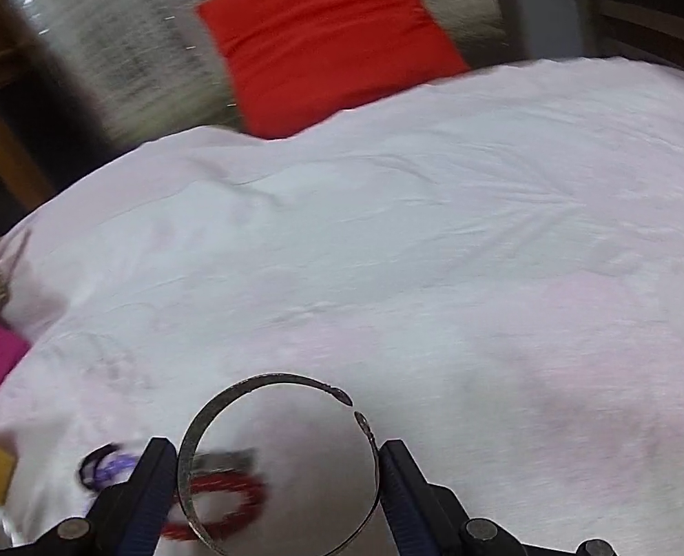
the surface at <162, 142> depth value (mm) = 582
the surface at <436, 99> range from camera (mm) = 487
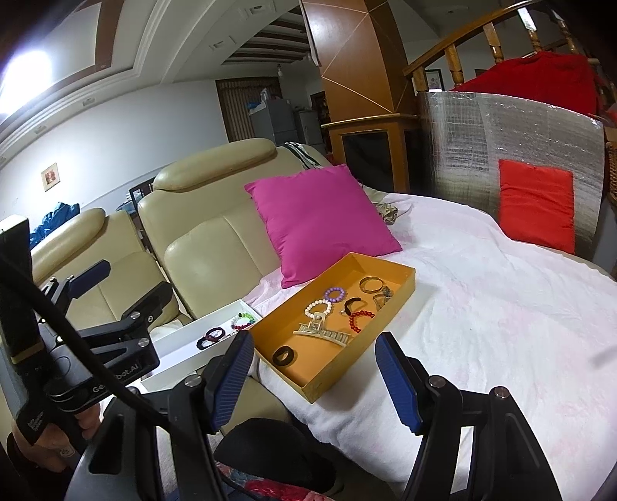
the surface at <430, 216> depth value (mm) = 756
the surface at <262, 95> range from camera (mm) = 3371
